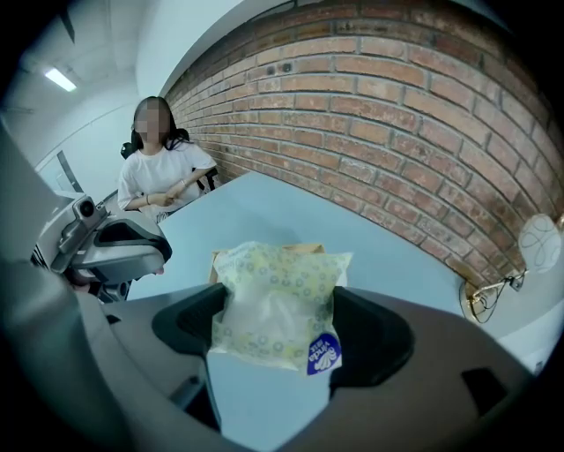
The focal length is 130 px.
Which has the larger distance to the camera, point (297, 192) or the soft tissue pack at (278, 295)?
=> I'd go with point (297, 192).
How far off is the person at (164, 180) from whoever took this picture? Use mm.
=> Its depth is about 594 millimetres.
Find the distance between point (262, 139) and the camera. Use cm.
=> About 54.5 centimetres from the camera.
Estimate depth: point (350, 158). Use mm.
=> I'd estimate 363 millimetres.
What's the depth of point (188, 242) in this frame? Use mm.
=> Approximately 369 millimetres.
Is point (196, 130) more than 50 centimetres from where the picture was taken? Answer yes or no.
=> yes
